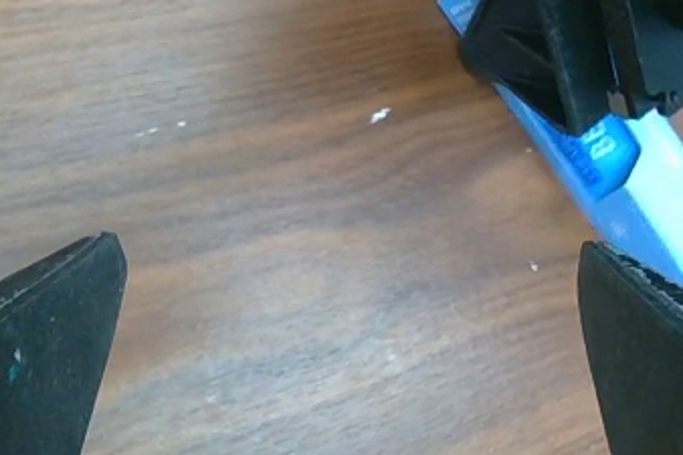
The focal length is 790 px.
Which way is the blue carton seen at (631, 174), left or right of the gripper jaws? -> right
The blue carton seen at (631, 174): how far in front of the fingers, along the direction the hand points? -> 0.104 m
